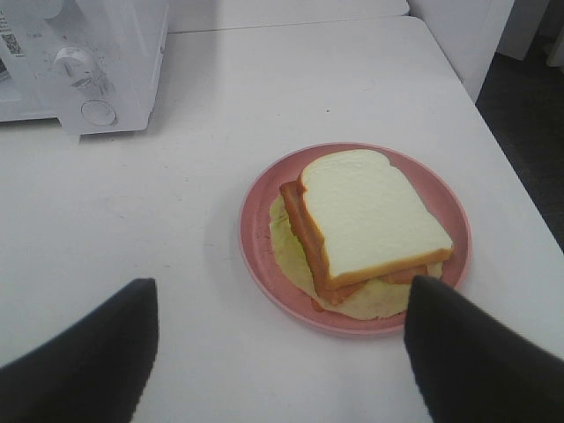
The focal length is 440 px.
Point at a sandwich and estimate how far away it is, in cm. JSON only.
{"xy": [357, 231], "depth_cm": 36.9}
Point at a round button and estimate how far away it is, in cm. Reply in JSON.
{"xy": [99, 112], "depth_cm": 49.0}
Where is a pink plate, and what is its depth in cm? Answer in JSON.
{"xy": [441, 202], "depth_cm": 42.0}
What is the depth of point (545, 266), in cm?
39.7
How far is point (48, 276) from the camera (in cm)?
40.9
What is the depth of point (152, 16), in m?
0.571
